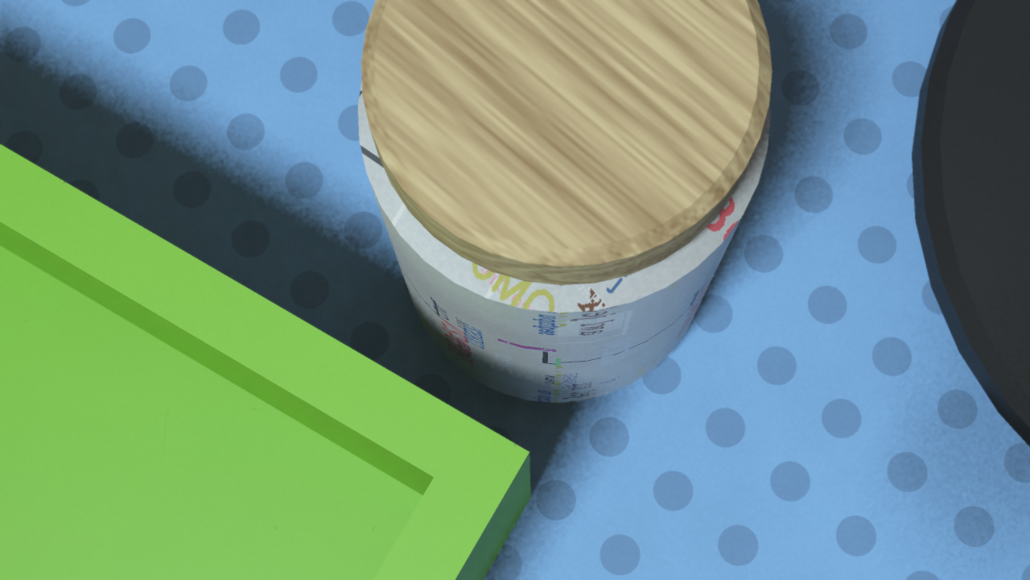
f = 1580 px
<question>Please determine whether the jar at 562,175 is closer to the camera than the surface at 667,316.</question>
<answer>Yes.</answer>
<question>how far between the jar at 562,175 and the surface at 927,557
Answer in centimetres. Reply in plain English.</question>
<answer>Approximately 14.0 cm.</answer>
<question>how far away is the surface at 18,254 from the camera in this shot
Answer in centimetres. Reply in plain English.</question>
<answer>About 31.2 cm.</answer>
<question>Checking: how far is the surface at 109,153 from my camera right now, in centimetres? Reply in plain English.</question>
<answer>Around 32.5 cm.</answer>
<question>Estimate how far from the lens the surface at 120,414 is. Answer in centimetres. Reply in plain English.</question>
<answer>Maybe 31.0 cm.</answer>
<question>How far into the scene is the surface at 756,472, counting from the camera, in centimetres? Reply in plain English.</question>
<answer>30.9 cm, roughly.</answer>
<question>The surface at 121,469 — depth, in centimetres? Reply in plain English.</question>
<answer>Approximately 30.7 cm.</answer>
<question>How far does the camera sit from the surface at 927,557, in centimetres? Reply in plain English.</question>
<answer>About 30.5 cm.</answer>
